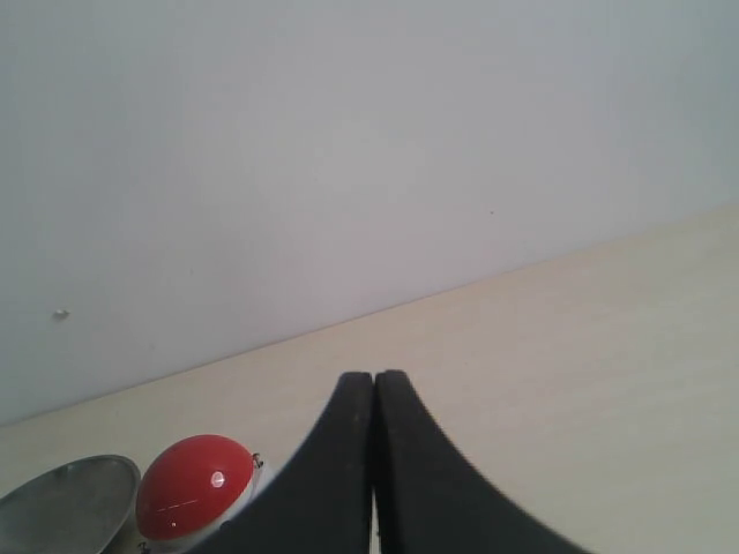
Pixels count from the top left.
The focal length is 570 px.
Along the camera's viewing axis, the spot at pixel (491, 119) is 621 millimeters out.
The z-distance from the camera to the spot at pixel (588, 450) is 391 millimeters.
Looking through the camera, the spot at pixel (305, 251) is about 682 millimeters away.
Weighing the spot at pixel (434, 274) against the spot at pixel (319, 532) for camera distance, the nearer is the spot at pixel (319, 532).
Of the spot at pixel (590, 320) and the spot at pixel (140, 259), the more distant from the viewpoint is the spot at pixel (140, 259).
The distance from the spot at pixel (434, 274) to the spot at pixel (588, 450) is 329 millimeters.
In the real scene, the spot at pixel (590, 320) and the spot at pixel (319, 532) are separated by 522 millimeters, point to point.
